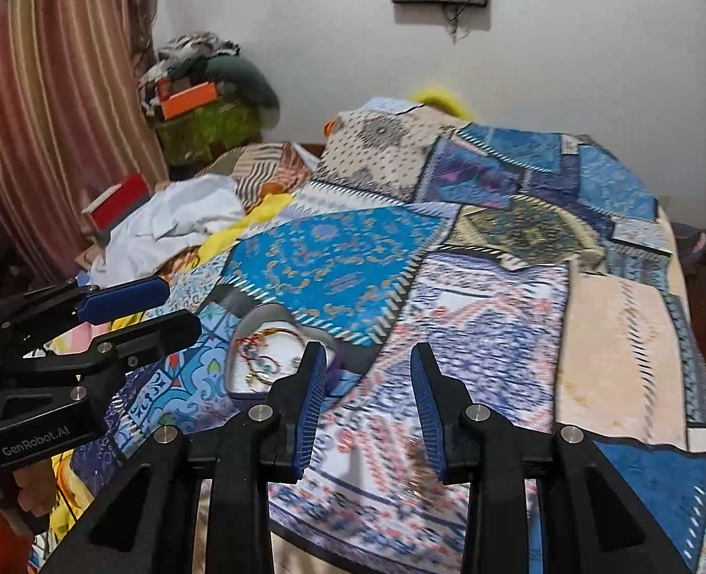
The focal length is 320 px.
Seen from the camera, point [149, 47] lies at a depth of one hundred twenty-seven centimetres.
The distance from point [550, 140] to point [193, 190] is one hundred three centimetres.
Measured from the camera, point [193, 190] is eighty-eight centimetres away.
The z-distance from the camera to point [480, 229] is forty-two centimetres.
Relative to the camera, point [550, 140] sits at a depth of sixty-three centimetres.
